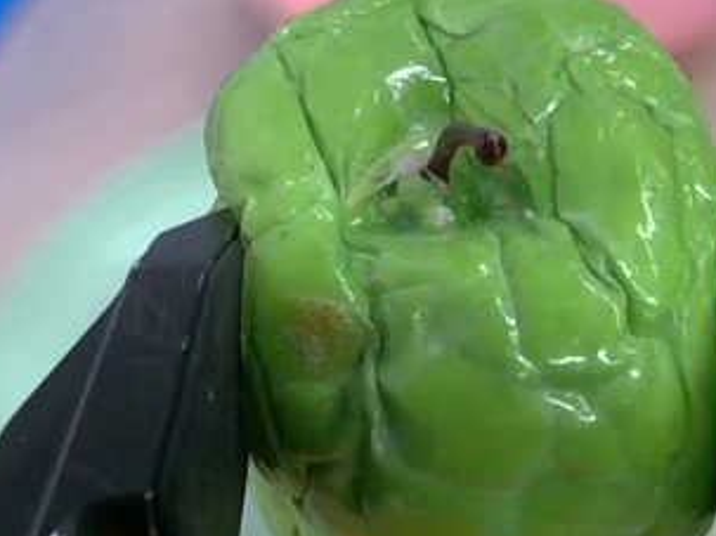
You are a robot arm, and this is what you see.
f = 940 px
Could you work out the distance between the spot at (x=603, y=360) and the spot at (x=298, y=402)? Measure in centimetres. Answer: 2.6 cm
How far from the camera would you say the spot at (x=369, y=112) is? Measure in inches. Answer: 3.5 in
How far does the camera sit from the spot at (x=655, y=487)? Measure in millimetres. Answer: 78 mm
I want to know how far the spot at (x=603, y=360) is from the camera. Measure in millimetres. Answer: 75 mm
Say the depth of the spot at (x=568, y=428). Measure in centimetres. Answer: 7.5 cm
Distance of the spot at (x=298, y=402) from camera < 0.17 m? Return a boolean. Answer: true
